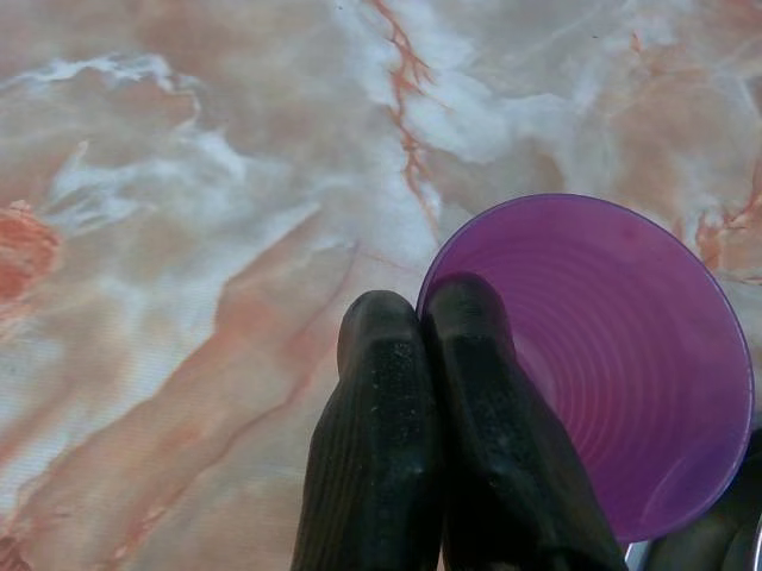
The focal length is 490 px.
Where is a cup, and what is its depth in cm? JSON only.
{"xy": [619, 358], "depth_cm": 13.7}
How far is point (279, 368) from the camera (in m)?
0.183
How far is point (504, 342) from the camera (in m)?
0.080
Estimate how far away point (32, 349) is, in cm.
17.4
